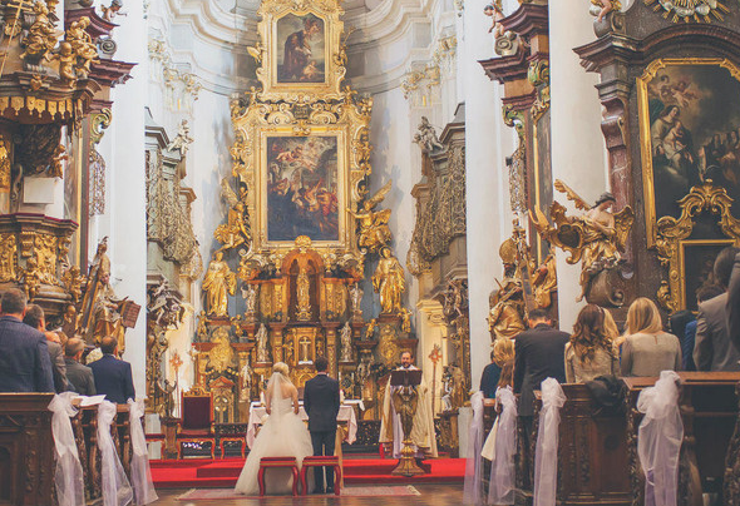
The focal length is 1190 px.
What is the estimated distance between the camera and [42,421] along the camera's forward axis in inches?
260

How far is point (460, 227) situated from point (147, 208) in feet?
18.0

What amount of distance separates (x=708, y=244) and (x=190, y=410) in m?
10.0

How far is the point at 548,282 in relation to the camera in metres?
11.8

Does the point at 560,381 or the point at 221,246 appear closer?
the point at 560,381

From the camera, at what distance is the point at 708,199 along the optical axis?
9.82m

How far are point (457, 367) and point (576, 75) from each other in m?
9.37

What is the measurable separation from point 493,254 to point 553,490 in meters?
10.3

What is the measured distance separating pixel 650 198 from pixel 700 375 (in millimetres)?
5431

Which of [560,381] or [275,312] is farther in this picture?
[275,312]

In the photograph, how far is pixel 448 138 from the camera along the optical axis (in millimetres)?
21502

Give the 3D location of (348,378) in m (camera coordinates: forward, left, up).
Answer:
(25.59, 0.47, -2.69)

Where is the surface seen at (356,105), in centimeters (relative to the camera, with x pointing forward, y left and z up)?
(2792, 31, 346)

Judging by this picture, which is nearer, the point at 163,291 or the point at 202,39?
the point at 163,291

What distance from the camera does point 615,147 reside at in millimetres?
9982

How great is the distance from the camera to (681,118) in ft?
32.6

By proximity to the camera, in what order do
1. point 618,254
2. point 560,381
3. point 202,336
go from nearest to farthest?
point 560,381 → point 618,254 → point 202,336

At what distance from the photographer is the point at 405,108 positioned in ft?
89.7

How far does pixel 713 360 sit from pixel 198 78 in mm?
22970

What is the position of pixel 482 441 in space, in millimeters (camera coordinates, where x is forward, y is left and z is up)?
(10304, -955, -1609)

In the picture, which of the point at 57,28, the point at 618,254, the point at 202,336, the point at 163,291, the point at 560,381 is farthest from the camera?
the point at 202,336

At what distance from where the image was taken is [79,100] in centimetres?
1083

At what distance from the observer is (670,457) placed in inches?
185
